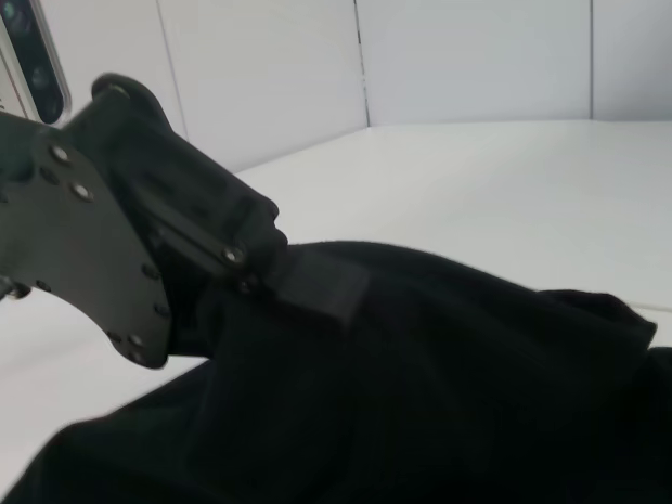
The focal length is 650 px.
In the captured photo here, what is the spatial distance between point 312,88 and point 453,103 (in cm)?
24.1

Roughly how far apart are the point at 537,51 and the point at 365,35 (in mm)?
314

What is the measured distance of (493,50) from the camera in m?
1.047

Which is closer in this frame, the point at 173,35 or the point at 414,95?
the point at 173,35

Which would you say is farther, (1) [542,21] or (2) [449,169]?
(1) [542,21]

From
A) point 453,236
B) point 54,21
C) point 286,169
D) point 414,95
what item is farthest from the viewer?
point 414,95

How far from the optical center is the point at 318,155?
41.35 inches

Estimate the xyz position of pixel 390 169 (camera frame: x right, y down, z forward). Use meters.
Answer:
(0.073, -0.110, 0.875)

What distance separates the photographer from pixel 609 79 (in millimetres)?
960

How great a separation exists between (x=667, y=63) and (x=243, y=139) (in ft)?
2.011

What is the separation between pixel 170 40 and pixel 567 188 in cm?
55.7

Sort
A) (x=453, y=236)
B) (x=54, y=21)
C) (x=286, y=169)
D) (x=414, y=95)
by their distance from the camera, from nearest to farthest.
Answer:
(x=453, y=236) < (x=54, y=21) < (x=286, y=169) < (x=414, y=95)

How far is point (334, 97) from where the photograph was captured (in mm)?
1157

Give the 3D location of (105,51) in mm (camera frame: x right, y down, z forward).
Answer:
(-287, -250, 832)

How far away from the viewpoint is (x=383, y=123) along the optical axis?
1.219m

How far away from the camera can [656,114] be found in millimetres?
936

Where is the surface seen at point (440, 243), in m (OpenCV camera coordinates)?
(0.091, -0.008, 0.566)

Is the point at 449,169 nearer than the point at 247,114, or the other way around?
the point at 449,169

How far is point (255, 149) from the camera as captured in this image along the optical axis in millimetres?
1038

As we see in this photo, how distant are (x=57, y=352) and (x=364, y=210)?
13.65 inches

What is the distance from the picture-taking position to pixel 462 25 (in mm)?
1062

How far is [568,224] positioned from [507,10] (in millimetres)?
571

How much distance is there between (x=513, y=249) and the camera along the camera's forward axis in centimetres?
52.4
